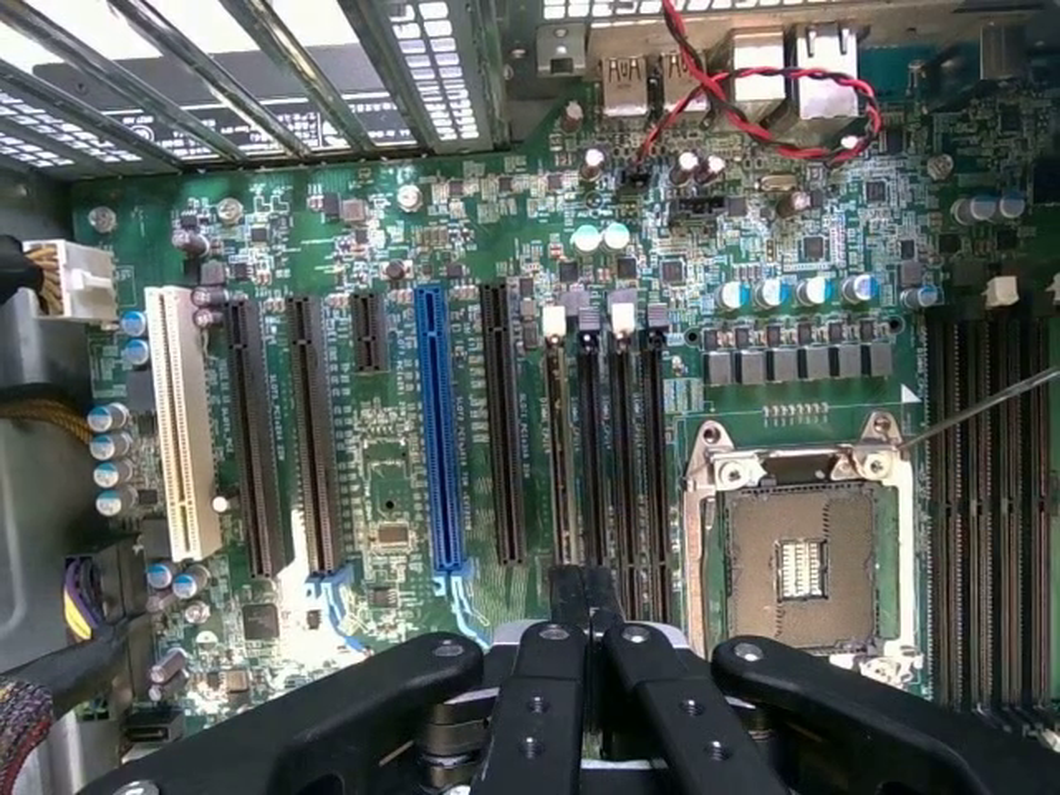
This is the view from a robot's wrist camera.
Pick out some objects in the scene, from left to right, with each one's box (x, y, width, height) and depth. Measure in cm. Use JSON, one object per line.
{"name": "white power connector", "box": [23, 240, 95, 83], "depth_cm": 19.6}
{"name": "green motherboard", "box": [75, 50, 985, 677], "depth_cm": 20.8}
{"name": "silver capacitor", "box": [86, 402, 45, 32], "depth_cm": 20.7}
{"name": "silver capacitor", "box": [89, 431, 45, 31], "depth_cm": 20.7}
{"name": "silver capacitor", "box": [93, 459, 41, 30], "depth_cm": 20.8}
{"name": "white expansion slot", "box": [144, 287, 78, 273], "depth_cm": 20.2}
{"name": "silver capacitor", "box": [147, 671, 43, 31], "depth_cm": 21.0}
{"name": "silver capacitor", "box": [149, 646, 40, 38], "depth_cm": 21.8}
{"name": "silver capacitor", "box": [171, 229, 39, 28], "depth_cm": 20.2}
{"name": "silver capacitor", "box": [172, 563, 38, 37], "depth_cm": 21.1}
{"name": "black expansion slot", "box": [224, 298, 68, 280], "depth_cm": 20.7}
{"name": "black expansion slot", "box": [287, 296, 56, 277], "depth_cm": 20.9}
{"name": "black expansion slot", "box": [351, 293, 38, 81], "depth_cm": 20.5}
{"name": "blue expansion slot", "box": [414, 285, 51, 288], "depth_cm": 21.2}
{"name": "black expansion slot", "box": [480, 283, 47, 282], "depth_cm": 21.1}
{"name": "black memory slot", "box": [545, 338, 35, 225], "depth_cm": 20.9}
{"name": "black memory slot", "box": [576, 331, 32, 235], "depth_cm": 21.4}
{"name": "black memory slot", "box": [608, 338, 41, 283], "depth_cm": 21.5}
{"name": "black memory slot", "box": [641, 330, 31, 293], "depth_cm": 21.3}
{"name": "silver capacitor", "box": [840, 273, 38, 32], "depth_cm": 20.4}

